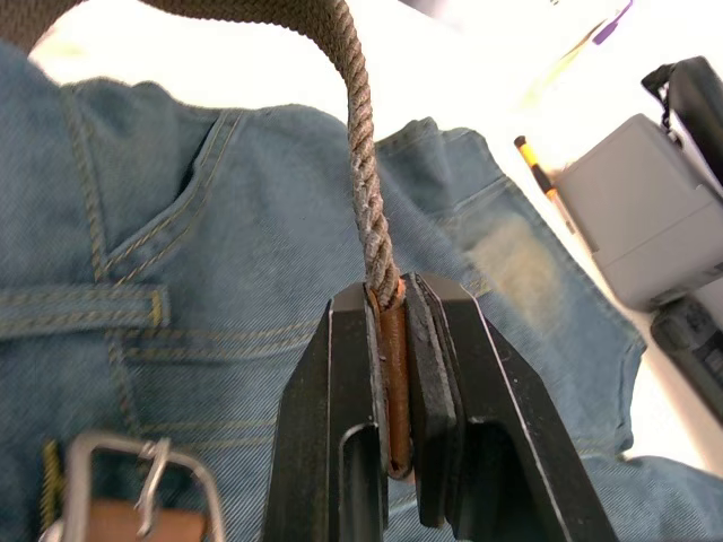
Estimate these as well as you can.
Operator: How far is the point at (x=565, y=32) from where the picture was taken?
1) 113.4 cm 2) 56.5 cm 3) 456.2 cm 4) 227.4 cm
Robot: 2) 56.5 cm
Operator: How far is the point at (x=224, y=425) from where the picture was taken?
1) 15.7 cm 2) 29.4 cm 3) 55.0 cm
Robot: 1) 15.7 cm
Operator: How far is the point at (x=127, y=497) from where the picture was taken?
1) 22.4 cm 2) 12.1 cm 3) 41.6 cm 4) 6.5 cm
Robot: 2) 12.1 cm
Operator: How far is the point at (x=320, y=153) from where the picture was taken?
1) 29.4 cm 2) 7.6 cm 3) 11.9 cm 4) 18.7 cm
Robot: 1) 29.4 cm
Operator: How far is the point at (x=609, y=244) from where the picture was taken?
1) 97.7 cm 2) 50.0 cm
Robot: 2) 50.0 cm
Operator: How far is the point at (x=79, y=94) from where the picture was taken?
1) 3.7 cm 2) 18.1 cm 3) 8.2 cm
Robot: 2) 18.1 cm
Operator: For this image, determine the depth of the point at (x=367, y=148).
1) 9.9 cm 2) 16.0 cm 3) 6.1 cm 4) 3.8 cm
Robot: 1) 9.9 cm
